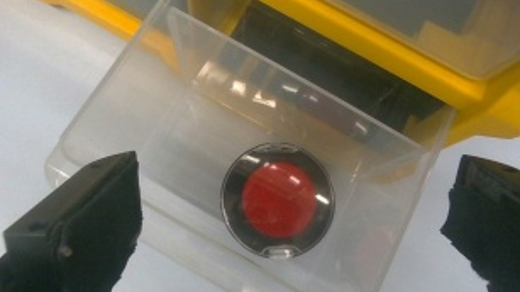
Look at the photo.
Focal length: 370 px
For the round red-and-black disc, the width is 5.9 cm.
The camera sees the round red-and-black disc at a depth of 19.4 cm.
Between the round red-and-black disc near [278, 196] and the organiser near [183, 106], the distance is 9.0 cm.
The organiser near [183, 106] lies at roughly 23.8 cm from the camera.
